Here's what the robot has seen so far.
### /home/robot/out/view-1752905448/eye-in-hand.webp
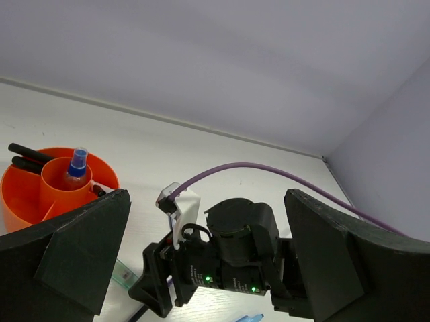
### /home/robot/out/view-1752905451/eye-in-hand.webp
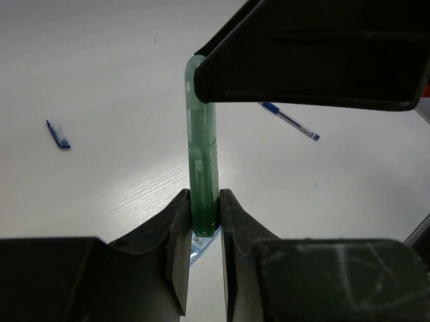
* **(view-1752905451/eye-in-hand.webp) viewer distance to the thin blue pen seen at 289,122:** 0.45m
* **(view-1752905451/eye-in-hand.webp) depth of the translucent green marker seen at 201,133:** 0.11m
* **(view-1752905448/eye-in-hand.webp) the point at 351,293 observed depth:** 0.08m
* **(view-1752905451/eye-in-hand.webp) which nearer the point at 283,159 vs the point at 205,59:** the point at 205,59
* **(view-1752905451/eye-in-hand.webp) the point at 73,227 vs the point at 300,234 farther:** the point at 300,234
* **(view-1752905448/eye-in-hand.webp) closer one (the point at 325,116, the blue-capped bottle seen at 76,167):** the blue-capped bottle seen at 76,167
